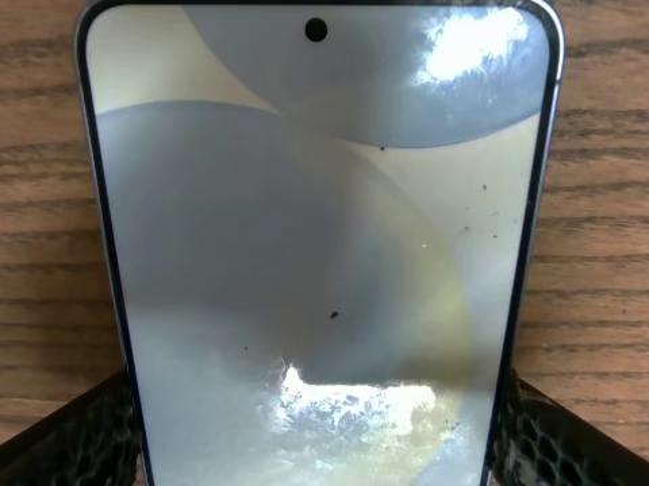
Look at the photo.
(1) camera to pixel x=565, y=402 distance pls
I need it in meters. Tell me briefly.
Solution: The z-distance from the camera to pixel x=565, y=402 is 0.098 m.
(2) Estimate the camera's range to pixel x=131, y=126. I need it in meters. Tell me briefly.
Solution: The distance between the lens and pixel x=131, y=126 is 0.070 m.
(3) What's the camera depth reading for pixel x=252, y=127 (meters)? Tell me briefly.
Solution: The distance from the camera to pixel x=252, y=127 is 0.069 m.
(4) need distance pixel x=565, y=402 to pixel x=302, y=243
I need it in meters. Tell me briefly.
Solution: distance from pixel x=565, y=402 to pixel x=302, y=243 is roughly 0.072 m
(5) Distance of pixel x=372, y=267 from the lens (meters)? Tell me briefly.
Solution: The camera sees pixel x=372, y=267 at a depth of 0.076 m.
(6) What distance is there between pixel x=221, y=176 and pixel x=131, y=126 (meters)? Tell me briefly.
Solution: Pixel x=221, y=176 and pixel x=131, y=126 are 0.016 m apart.
